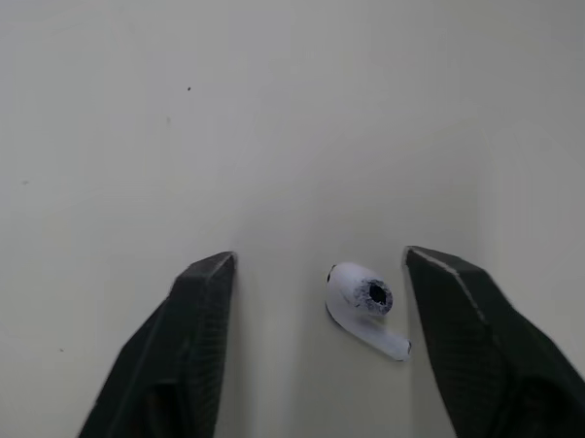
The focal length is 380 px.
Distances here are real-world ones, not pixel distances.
What is the Euclidean distance between point 344,165 and point 298,398?
=> 6.5 cm
Is point 504,297 nearer than 4 cm to the camera or not?
=> no
What's the camera's distance to point 197,110?
=> 11.1 cm
What's the range from the camera to point 298,398?
=> 9.7 cm
How far does point 520,317 lie from the point of view of this shot?
=> 6.7 cm
